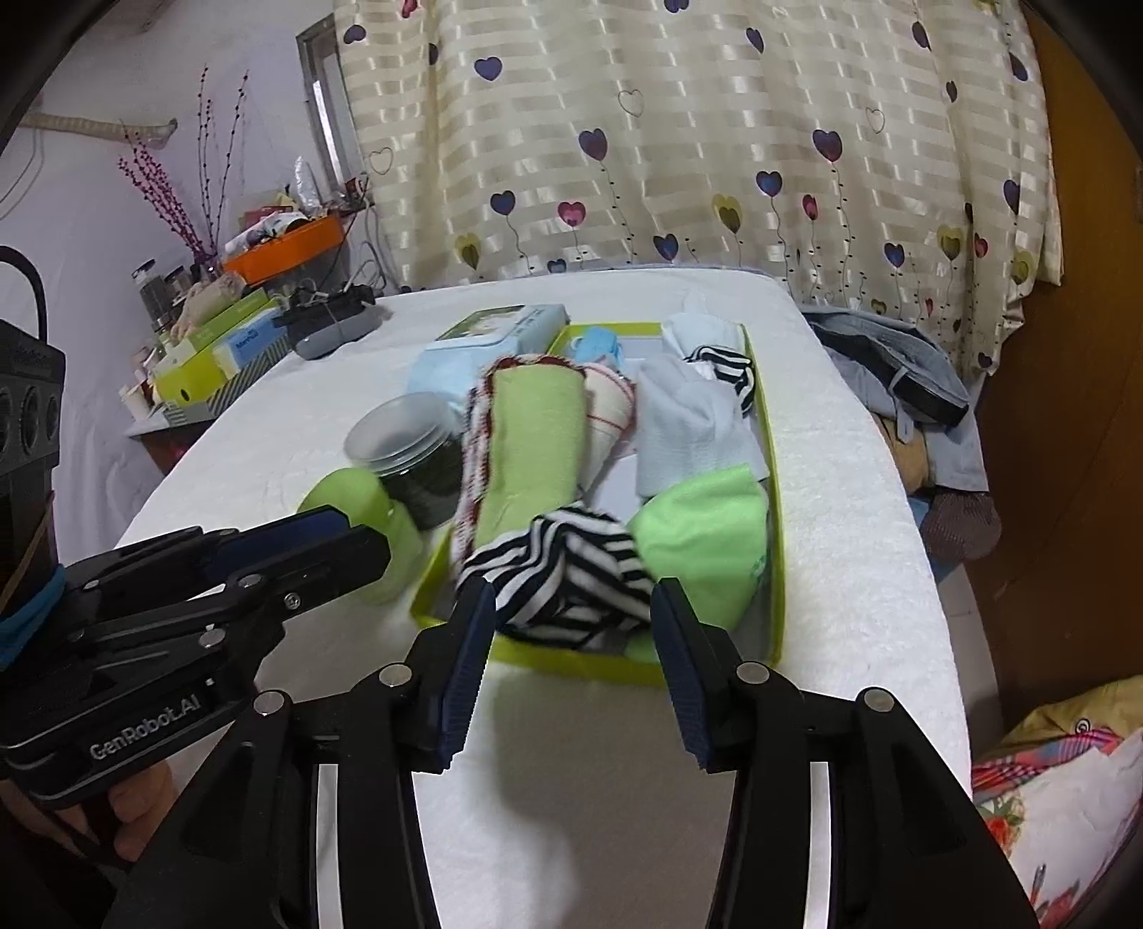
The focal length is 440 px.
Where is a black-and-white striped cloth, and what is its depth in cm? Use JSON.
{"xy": [569, 579], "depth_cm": 16.4}
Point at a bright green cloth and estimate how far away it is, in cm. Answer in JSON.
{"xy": [700, 534], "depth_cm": 17.4}
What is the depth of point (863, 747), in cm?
5.2
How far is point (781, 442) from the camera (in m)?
0.262
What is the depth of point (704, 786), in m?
0.130
